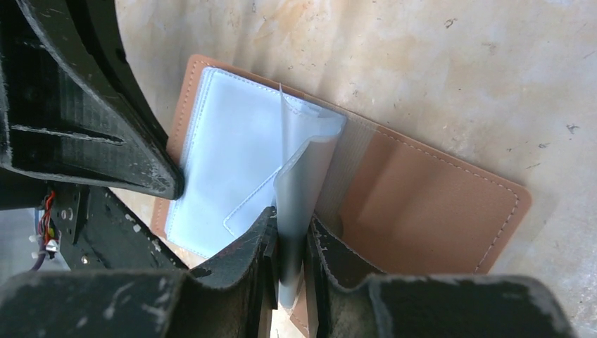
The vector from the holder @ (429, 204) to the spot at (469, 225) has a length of 1.6 cm.
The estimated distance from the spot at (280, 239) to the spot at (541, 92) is 10.6 cm.
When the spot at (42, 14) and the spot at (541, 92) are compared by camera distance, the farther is the spot at (42, 14).
